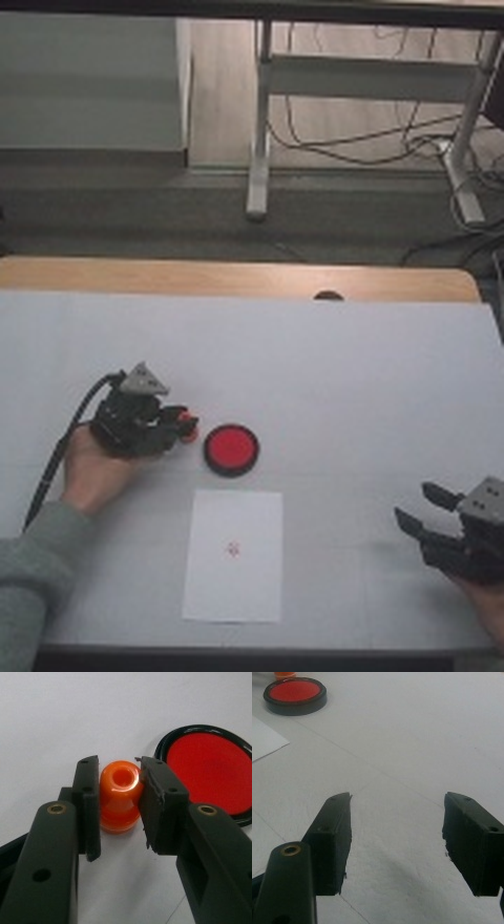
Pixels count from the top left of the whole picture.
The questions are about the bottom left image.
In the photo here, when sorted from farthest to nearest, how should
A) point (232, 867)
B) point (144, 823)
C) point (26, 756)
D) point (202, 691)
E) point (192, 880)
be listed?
point (202, 691)
point (26, 756)
point (144, 823)
point (192, 880)
point (232, 867)

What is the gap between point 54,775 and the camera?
127mm

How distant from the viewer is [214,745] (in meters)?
0.142

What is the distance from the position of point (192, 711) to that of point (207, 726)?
0.099 ft

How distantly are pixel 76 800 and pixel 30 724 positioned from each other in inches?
3.45

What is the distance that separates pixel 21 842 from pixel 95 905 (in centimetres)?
4.9

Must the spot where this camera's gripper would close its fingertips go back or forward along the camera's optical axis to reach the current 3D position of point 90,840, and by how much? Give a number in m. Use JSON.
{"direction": "back", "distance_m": 0.025}

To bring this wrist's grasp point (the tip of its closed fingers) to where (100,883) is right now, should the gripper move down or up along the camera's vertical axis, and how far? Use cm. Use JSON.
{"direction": "down", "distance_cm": 4.5}

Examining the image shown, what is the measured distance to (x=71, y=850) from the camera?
5.7cm

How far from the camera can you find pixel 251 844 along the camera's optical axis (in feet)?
0.209

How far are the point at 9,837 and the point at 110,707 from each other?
10.9 cm

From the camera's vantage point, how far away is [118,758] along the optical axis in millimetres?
140

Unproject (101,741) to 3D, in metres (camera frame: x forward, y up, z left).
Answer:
(0.144, 0.036, 0.016)

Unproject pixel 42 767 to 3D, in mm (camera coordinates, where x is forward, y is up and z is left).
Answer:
(127, 17, 48)

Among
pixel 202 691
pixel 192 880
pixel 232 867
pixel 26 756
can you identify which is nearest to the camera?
pixel 232 867

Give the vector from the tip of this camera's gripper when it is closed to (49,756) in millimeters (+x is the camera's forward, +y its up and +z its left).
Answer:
(24, 20, 40)

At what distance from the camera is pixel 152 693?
173 mm

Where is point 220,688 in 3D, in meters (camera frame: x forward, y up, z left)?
(0.189, 0.088, -0.075)

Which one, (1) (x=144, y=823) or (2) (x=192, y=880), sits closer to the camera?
(2) (x=192, y=880)

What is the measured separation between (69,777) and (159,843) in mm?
67

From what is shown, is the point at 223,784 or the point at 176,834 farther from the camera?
the point at 223,784

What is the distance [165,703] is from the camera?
0.170 m

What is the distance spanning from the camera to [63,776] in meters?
0.128

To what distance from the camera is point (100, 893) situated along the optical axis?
104mm

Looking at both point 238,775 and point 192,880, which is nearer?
point 192,880

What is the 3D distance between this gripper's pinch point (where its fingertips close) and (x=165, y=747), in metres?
0.046

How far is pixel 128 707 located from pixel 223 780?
8.1 cm
